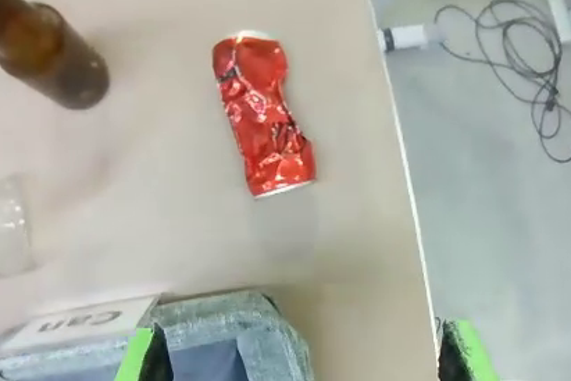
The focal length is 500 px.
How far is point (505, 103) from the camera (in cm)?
129.3
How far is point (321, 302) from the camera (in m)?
0.40
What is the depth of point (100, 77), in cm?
37.4
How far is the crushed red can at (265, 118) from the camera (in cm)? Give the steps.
Actual size ≈ 12.2 cm
Edge pixels: (241, 32), (286, 190)
Size in pixels = √((286 − 241)² + (190 − 32)²) = 164 px
Distance from the camera = focal length × actual size ÷ size in pixels = 500 × 12.2 ÷ 164 = 37.2 cm
